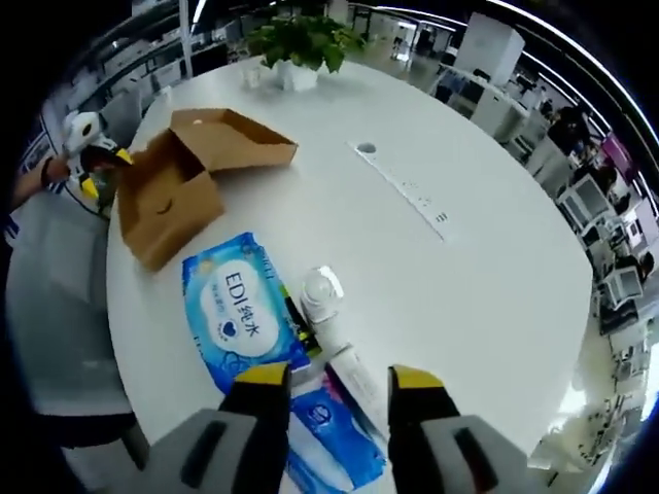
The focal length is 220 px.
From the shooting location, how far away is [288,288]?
0.267 meters

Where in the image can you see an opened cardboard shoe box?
(186, 180)

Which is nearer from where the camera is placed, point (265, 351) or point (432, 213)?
point (265, 351)

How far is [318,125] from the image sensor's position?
1.446 feet

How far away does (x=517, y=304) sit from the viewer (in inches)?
11.20

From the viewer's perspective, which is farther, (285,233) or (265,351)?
(285,233)

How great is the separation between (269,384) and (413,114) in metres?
0.742

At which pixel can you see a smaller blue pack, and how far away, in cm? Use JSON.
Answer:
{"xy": [339, 438], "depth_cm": 14.8}

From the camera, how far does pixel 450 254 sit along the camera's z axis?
312 mm

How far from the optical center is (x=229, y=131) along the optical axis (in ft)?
1.242

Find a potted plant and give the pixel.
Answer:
(299, 47)

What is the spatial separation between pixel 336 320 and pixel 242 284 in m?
0.117

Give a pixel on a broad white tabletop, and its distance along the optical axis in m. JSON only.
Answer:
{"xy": [494, 256], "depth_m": 0.322}

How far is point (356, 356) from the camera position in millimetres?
182

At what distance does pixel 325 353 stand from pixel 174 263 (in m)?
0.260

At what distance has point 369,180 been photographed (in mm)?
364

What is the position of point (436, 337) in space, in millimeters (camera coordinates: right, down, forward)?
(128, 95, 254)

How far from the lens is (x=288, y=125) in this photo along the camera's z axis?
43.4 cm

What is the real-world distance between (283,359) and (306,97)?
701mm

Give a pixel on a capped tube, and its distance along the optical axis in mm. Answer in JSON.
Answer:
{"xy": [335, 329], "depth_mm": 249}

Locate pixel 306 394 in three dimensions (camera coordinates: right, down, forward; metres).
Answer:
(-0.030, 0.118, 0.171)

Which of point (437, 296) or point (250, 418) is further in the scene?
point (437, 296)

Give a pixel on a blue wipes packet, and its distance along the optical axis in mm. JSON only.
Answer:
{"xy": [238, 313], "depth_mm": 208}
